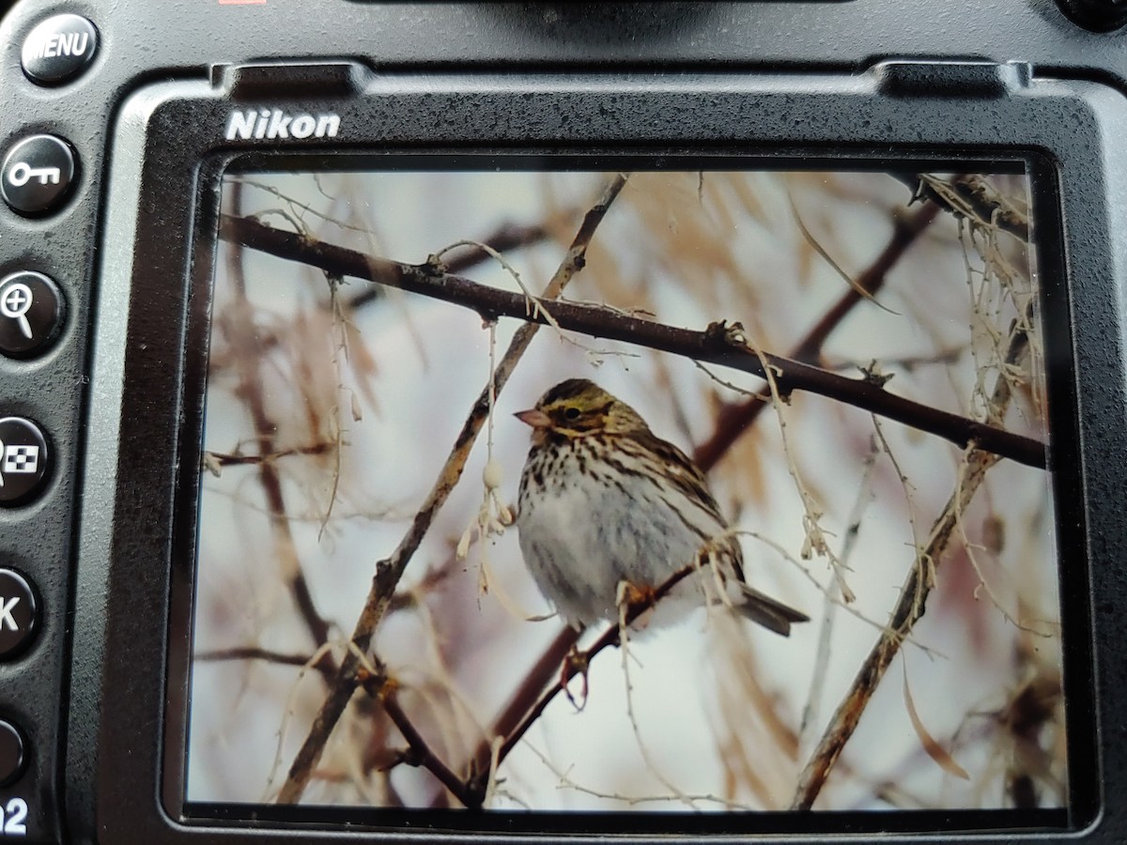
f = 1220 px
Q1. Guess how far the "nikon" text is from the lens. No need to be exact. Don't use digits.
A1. ninety-eight millimetres

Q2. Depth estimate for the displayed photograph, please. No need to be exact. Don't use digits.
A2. ninety-seven millimetres

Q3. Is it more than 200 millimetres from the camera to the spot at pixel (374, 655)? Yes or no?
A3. no

